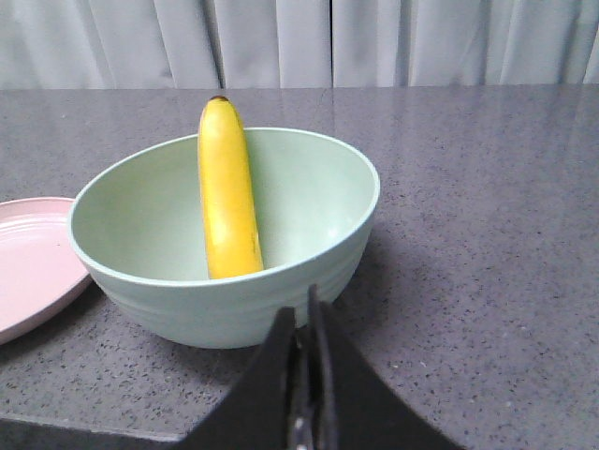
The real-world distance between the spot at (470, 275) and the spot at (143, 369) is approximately 24.7cm.
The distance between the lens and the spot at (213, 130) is 35.1cm.
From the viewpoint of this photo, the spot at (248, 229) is 33.2cm away.
